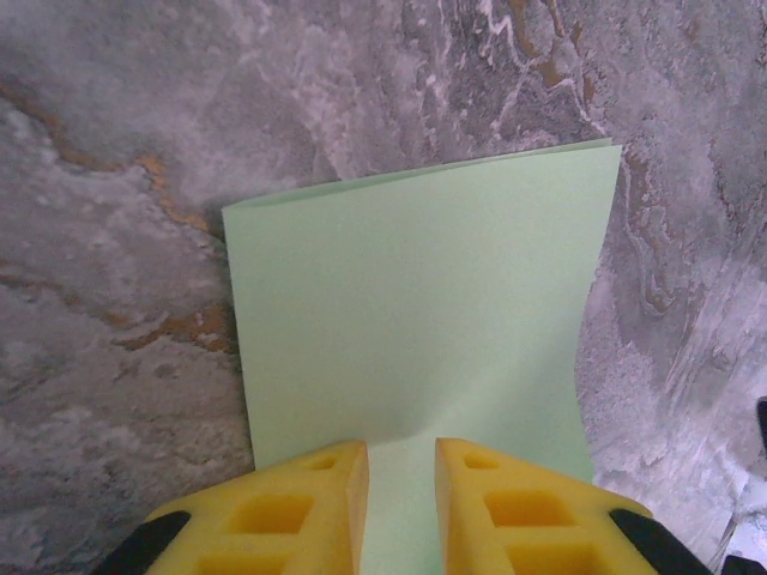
Query: To center the gripper's aim on the smaller rectangle at (x=420, y=324), which vertical direction in the camera picture?
Result: Seen from the hand camera, aiming at the smaller rectangle at (x=420, y=324) calls for a shift up.
Query: What's the sideways correction so the jaws line up with the smaller rectangle at (x=420, y=324) (cm)?
Result: The lateral offset of the smaller rectangle at (x=420, y=324) from the gripper fingertips is 0.4 centimeters right.
Query: How far is it, along the gripper's heading, from the fingertips to the smaller rectangle at (x=420, y=324) (cm)?
Result: Only counting the approach direction, the smaller rectangle at (x=420, y=324) is forward of the fingertip plane by 0.8 centimeters.
